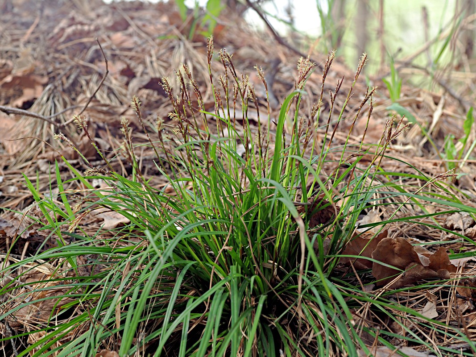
<question>Not the pixel distance, the real one: how far is the point at <43, 240> from the curled dry leaf at pixel <407, 263>? Use inches. No need to be exact.</question>
<answer>12</answer>
<question>How far is the point at <43, 240> from me, looking through this camera? Use inches. No need to be exact.</question>
<answer>16</answer>
<question>Which of the curled dry leaf at pixel <407, 263> and the point at <8, 198> is at the greater distance from the camera?</question>
<answer>point at <8, 198></answer>
